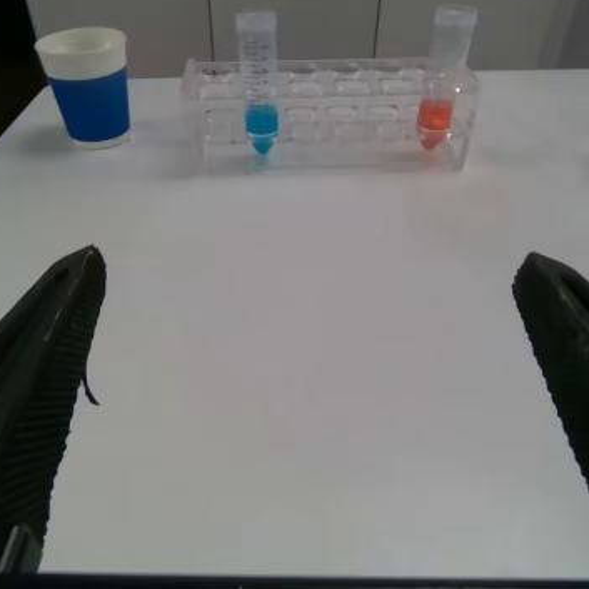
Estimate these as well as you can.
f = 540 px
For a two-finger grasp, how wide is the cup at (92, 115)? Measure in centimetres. Something like 6.4 cm.
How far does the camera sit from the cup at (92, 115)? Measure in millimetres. About 484 mm from the camera.
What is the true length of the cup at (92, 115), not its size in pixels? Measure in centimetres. My estimate is 10.7 cm.
